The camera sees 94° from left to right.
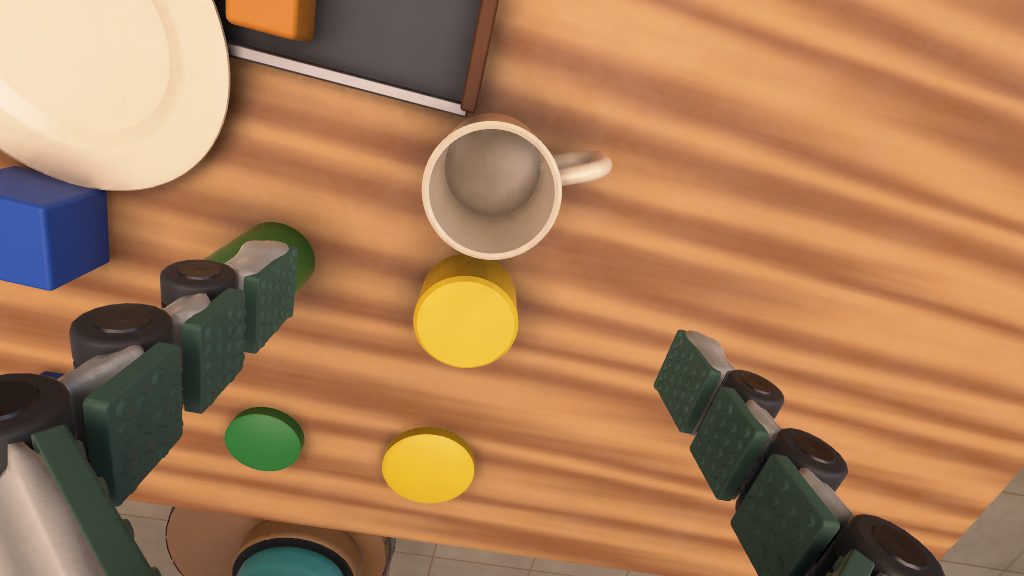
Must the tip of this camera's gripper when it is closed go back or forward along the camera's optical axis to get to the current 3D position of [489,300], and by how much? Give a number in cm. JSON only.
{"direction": "forward", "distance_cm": 18.9}

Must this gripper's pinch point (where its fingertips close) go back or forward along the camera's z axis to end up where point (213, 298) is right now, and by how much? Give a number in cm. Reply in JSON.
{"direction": "back", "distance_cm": 4.2}

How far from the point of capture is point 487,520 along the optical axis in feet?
1.628

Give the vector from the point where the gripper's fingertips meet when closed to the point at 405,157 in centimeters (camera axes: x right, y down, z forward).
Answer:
(-6.9, -10.3, 19.4)

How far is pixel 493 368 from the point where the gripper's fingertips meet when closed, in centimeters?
27.7

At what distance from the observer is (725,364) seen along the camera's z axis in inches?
5.33

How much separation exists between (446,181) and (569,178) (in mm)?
103

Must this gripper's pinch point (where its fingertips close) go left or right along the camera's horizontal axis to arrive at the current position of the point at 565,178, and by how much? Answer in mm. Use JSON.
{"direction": "right", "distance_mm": 38}

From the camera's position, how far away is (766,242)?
1.244 feet

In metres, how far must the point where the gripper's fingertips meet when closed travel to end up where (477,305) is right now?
0.192

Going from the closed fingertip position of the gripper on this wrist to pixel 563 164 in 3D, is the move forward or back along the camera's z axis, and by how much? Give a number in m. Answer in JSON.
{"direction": "forward", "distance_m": 0.175}

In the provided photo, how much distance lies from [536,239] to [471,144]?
96 mm

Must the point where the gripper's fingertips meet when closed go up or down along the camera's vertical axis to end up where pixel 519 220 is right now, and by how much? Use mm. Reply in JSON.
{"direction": "up", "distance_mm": 57}

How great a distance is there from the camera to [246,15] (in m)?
0.274

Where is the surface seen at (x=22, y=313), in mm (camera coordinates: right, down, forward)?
(-389, 20, 383)

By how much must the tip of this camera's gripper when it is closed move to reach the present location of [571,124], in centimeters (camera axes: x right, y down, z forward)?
(4.9, -12.5, 18.8)

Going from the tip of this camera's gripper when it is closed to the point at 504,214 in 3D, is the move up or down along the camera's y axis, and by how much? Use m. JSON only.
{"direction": "up", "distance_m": 0.065}

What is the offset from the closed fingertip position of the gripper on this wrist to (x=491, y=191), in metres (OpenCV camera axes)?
(-0.008, -0.080, 0.200)

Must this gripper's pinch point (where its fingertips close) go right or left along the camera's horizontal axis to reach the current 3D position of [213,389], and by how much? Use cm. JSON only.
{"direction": "left", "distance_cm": 5.8}

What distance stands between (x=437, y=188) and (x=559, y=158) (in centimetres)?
8.5
